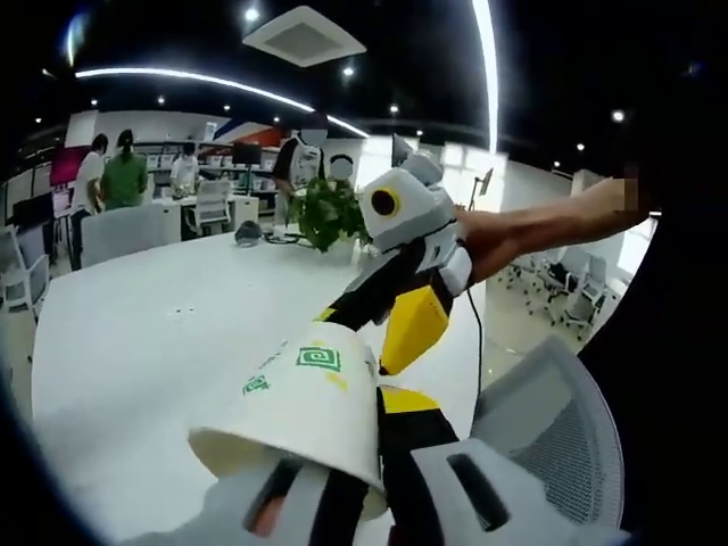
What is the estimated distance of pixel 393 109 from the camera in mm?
4120

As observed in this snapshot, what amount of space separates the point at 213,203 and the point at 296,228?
1.994 metres

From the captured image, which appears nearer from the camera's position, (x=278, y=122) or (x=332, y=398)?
(x=332, y=398)

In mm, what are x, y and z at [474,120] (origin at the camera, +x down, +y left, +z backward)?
(-3119, -2125, -3822)

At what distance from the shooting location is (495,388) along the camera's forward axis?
0.352m

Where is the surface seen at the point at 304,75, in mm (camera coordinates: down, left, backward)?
(-3373, 1116, -2956)

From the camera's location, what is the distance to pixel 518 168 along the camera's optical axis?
441.4cm

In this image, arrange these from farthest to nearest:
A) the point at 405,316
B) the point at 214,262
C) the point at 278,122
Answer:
the point at 278,122, the point at 214,262, the point at 405,316

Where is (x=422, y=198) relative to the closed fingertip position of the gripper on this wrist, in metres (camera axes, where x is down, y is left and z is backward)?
(-0.113, -0.046, -0.065)

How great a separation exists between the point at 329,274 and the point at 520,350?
2.208 meters

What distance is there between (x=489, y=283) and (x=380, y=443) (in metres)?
4.275

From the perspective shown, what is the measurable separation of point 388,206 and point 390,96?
473.6 centimetres

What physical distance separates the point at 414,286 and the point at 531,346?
2.716m

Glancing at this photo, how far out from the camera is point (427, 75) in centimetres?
274.2

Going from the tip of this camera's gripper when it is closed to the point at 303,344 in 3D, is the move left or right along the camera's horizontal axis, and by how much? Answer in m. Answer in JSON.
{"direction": "left", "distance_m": 0.026}

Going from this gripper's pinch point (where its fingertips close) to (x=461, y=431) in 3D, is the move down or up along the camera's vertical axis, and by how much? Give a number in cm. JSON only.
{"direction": "down", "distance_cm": 18.9}

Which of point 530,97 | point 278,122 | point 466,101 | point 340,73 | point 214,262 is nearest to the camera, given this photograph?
point 214,262

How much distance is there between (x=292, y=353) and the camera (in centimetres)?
9.1

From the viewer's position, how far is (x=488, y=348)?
2036 mm

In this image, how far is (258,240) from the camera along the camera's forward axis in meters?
1.031

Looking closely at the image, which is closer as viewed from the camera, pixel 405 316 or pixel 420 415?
pixel 420 415

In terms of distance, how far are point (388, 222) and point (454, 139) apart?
5.818 m

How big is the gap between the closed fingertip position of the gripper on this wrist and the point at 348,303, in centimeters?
8.6

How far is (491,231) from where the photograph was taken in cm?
23.1

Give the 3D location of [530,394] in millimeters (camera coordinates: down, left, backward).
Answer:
(188, -252, -282)

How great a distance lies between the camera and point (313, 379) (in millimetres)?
75

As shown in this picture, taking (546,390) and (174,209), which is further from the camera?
(174,209)
